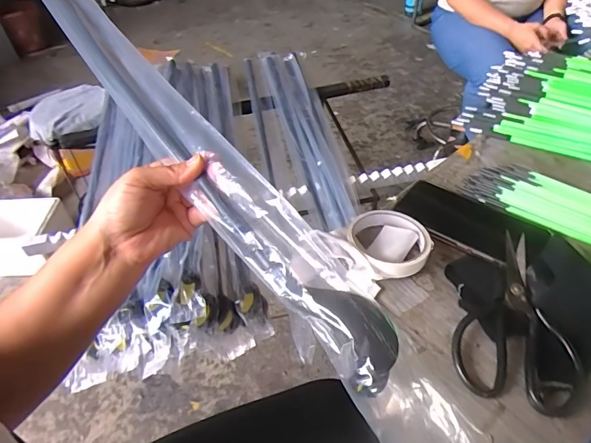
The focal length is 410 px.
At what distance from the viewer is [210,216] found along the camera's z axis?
32.2 centimetres

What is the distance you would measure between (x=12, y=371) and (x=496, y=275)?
1.433ft

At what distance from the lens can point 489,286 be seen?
401 mm

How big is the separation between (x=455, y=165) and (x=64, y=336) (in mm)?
480

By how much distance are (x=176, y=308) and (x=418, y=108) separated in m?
1.76

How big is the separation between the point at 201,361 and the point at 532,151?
991 mm

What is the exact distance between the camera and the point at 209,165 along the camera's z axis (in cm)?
32.1

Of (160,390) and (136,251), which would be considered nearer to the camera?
(136,251)

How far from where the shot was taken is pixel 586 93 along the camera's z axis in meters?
0.62

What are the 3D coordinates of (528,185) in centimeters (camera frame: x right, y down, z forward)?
(26.3, -4.0, 46.4)

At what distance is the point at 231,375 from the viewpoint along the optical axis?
115.9 cm

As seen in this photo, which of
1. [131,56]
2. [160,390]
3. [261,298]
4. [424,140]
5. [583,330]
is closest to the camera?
[583,330]

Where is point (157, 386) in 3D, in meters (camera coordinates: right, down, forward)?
(-0.379, 0.452, 1.135)

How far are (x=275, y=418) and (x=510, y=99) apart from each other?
1.860ft

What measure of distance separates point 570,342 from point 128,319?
1.833ft

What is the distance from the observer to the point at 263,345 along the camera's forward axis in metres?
1.22

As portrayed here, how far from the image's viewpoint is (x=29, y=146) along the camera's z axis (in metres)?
1.81

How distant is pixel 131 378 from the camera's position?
117.4 cm

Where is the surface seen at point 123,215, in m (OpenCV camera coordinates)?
(-0.131, -0.005, 0.314)

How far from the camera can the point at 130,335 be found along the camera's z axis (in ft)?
2.06

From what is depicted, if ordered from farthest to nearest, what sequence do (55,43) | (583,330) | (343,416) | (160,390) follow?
(55,43)
(160,390)
(343,416)
(583,330)

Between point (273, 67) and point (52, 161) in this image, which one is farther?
point (52, 161)

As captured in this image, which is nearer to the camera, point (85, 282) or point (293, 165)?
point (85, 282)
